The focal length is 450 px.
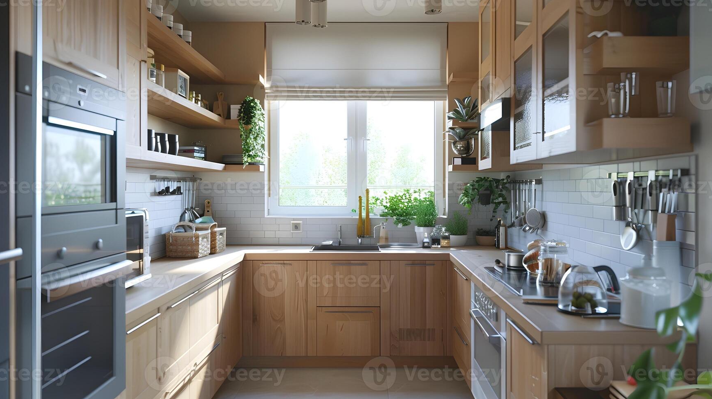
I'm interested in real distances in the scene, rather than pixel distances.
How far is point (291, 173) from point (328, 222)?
1.88 ft

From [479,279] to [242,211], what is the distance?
229 cm

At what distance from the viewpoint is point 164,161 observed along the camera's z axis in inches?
99.1

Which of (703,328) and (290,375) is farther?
(290,375)

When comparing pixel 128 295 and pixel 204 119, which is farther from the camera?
pixel 204 119

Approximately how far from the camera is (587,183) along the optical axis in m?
2.39

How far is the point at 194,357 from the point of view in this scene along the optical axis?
2.47 meters

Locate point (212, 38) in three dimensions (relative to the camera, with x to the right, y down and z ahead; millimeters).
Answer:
(-1249, -1395, 3883)

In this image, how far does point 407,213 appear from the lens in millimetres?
3856

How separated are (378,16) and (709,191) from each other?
9.60 ft

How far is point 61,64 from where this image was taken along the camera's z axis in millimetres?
1273

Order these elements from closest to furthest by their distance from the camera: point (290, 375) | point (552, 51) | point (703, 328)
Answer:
point (703, 328) < point (552, 51) < point (290, 375)

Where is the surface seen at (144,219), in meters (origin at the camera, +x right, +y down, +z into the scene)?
(-1.07, 0.10, 2.28)

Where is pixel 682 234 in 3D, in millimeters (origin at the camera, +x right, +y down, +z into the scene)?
(1220, 130, 1672)

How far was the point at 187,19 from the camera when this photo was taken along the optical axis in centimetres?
383

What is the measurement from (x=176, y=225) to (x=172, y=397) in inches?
51.7

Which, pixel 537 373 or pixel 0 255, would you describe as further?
pixel 537 373

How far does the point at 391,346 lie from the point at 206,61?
2.51 meters

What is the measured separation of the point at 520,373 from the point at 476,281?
0.75 metres

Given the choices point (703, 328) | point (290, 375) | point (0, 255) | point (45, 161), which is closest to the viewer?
point (0, 255)

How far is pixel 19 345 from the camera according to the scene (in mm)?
1091

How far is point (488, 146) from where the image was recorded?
302cm

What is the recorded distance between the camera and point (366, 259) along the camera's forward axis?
336 centimetres
